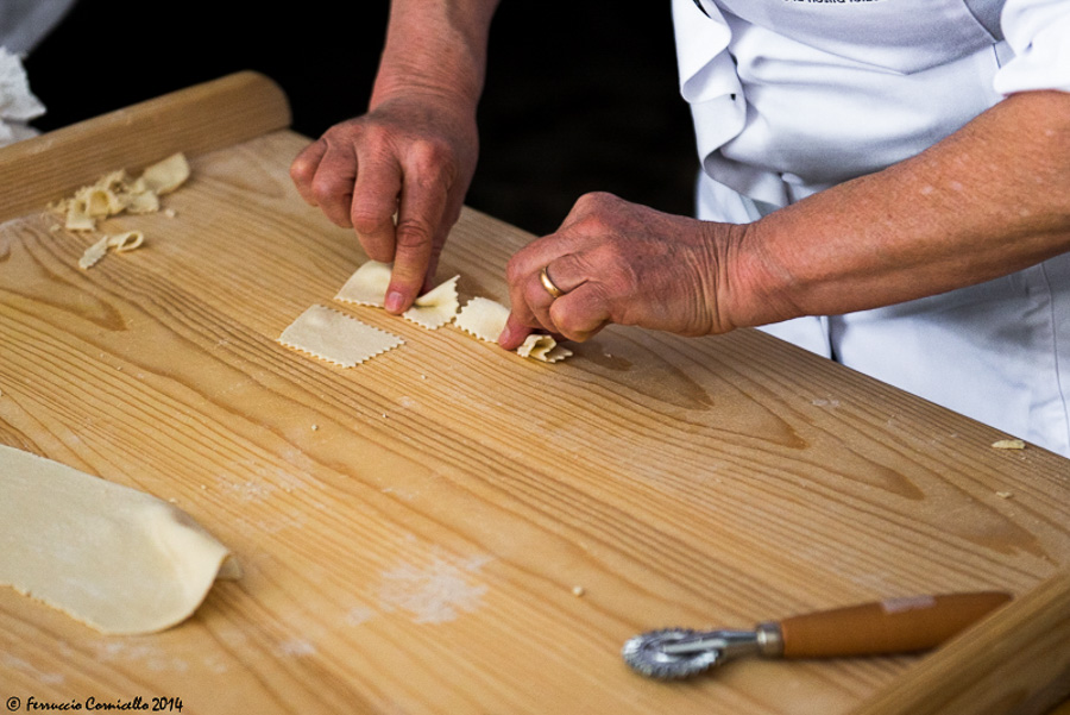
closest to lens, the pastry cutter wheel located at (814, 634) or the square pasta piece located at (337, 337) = pastry cutter wheel
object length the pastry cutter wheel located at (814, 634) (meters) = 0.177
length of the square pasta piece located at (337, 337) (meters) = 0.069
